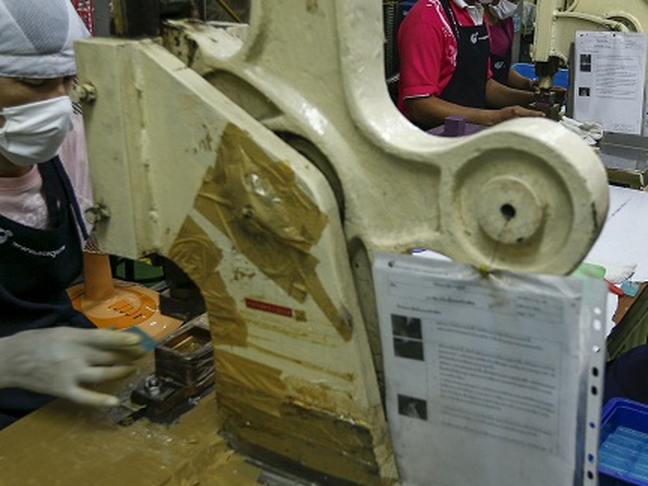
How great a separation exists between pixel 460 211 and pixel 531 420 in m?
0.28

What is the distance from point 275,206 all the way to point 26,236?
79 centimetres

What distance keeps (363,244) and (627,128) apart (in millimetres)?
2253

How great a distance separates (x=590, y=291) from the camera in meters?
0.82

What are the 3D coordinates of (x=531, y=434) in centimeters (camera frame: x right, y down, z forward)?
(27, 25, 91)

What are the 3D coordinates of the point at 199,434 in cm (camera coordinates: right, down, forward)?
(-22, 34, 130)

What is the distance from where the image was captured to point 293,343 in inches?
42.3

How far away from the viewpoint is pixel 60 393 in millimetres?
1217

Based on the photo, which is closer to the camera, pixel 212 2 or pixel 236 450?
pixel 236 450

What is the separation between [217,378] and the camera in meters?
1.21

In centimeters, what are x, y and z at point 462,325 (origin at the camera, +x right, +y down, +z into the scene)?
(18, 11, 91)

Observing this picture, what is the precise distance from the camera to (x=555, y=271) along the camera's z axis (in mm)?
814

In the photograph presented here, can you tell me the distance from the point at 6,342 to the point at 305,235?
23.5 inches

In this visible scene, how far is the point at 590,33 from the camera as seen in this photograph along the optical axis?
2.77 m

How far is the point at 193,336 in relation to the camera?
1527 mm

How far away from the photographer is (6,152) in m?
1.43

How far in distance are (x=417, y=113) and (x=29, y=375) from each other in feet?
7.45

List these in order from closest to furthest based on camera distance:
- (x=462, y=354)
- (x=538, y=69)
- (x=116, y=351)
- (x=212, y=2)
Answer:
(x=462, y=354), (x=116, y=351), (x=538, y=69), (x=212, y=2)

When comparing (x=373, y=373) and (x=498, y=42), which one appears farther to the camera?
(x=498, y=42)

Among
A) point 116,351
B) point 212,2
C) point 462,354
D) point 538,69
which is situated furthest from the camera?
point 212,2

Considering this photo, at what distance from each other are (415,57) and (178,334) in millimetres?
2012

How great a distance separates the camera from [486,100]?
3564 mm

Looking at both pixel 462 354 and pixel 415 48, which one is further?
pixel 415 48
